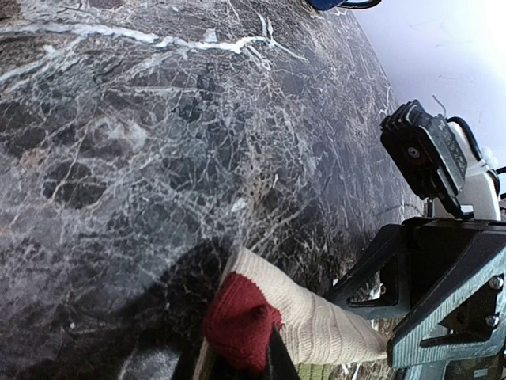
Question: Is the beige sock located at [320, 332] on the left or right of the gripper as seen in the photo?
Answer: right

